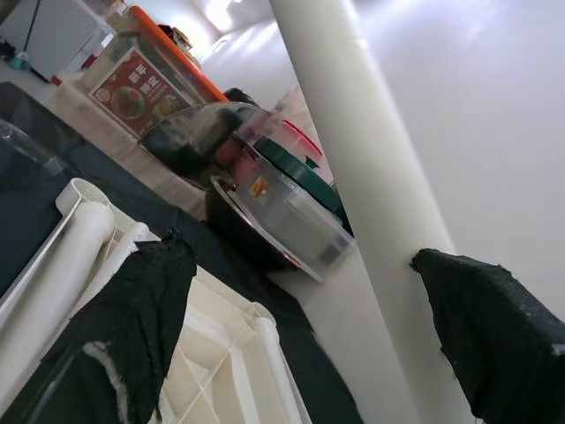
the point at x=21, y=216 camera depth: 368 millimeters
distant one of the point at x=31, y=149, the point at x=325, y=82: the point at x=31, y=149
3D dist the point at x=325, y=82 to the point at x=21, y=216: 376 millimeters
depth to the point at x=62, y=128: 664 millimeters
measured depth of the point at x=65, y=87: 969 millimeters
